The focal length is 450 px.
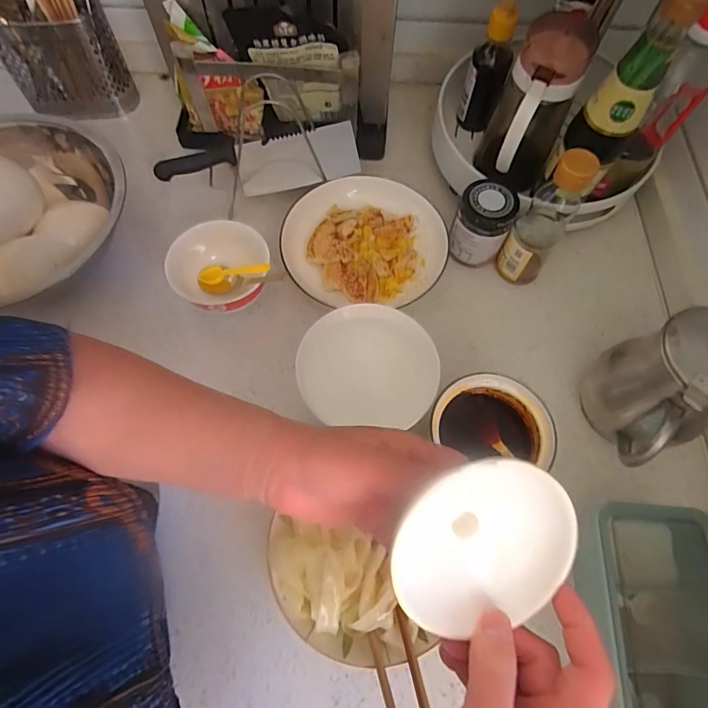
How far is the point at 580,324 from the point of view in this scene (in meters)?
0.552

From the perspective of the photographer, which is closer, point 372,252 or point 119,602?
point 119,602

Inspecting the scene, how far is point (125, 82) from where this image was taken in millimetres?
646

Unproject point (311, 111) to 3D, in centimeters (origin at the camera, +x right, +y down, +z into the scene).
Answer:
(-5.7, -32.5, 60.1)

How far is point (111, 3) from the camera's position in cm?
62.0

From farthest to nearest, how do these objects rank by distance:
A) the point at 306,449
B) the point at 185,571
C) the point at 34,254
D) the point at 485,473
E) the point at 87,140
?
1. the point at 87,140
2. the point at 34,254
3. the point at 185,571
4. the point at 306,449
5. the point at 485,473

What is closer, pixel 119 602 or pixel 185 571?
pixel 119 602

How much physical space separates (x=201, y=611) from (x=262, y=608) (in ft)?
0.193

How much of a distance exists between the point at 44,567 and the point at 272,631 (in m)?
0.249

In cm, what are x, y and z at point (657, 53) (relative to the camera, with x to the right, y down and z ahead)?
(26.0, -25.7, 38.4)

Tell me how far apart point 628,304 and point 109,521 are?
0.608 metres

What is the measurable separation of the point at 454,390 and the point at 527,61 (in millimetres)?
370

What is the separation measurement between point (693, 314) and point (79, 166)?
28.21 inches

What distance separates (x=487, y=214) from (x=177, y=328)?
38.8 cm

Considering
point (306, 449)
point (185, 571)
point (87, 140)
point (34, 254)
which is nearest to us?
point (306, 449)

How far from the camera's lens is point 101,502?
0.290 meters

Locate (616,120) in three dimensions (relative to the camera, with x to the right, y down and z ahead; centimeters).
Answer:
(25.5, -22.7, 43.5)

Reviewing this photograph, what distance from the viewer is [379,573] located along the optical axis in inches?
14.78

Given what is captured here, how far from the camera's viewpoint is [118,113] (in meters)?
0.667

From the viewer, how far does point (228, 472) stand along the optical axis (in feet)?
0.921

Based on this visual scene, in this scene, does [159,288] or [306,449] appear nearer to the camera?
[306,449]

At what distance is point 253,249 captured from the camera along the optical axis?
0.546 m

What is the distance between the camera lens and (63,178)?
57.3 cm
